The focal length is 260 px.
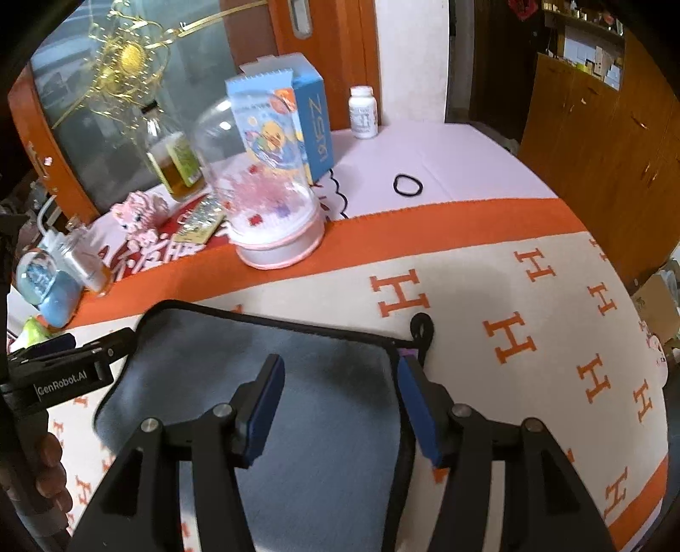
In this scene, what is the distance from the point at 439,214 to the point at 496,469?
0.923 feet

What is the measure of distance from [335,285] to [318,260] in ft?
0.124

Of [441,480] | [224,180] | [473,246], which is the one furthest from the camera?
[473,246]

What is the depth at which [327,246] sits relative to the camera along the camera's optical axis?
0.923ft

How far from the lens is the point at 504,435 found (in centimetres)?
6.4

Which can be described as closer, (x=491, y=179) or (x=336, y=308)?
(x=336, y=308)

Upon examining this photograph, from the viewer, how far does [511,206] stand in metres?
0.297

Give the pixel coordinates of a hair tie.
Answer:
(408, 185)

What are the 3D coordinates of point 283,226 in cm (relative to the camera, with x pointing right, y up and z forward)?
(-5.6, 6.4, 24.5)

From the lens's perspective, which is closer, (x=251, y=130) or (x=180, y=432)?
(x=180, y=432)

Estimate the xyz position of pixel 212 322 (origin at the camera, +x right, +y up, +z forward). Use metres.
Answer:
(-0.126, -0.030, 0.234)

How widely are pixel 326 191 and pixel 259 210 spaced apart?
0.439ft

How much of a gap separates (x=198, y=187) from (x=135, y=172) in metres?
0.321

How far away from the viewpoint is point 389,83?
0.399 metres

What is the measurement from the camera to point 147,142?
11.49 inches

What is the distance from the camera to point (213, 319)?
9.28 inches

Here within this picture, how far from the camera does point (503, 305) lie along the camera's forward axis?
0.721ft

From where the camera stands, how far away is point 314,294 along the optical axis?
0.248 metres
